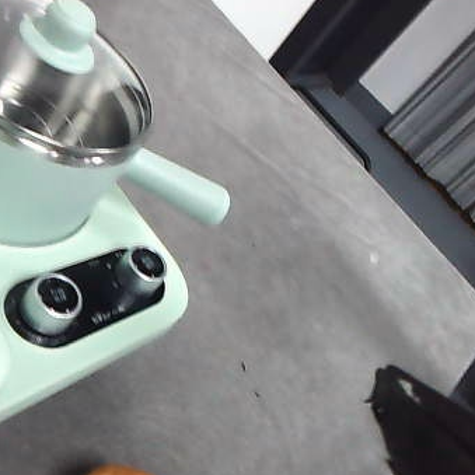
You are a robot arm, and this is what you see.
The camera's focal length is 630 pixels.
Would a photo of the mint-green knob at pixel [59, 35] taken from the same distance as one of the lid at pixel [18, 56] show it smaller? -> yes
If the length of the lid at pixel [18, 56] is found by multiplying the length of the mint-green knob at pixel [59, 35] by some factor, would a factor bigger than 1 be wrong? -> no
